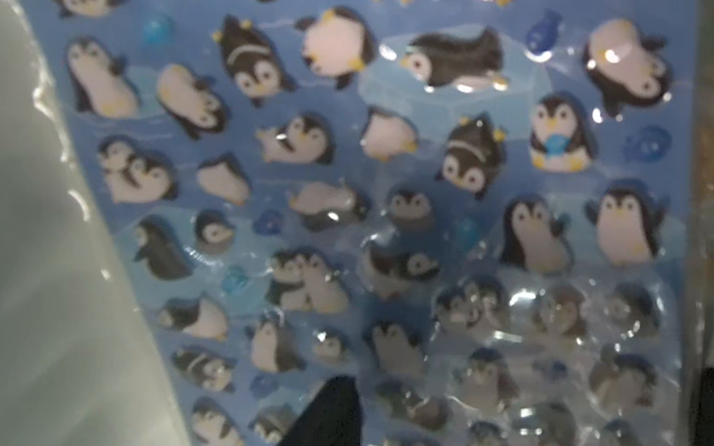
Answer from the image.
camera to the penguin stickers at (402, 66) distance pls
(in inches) 3.0 in.
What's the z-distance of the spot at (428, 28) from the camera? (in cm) 7.2 cm.
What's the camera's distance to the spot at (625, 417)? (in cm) 9.8 cm.
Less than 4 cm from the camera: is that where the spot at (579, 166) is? No.
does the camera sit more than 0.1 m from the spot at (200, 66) No.
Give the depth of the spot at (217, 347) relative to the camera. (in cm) 11.9 cm.
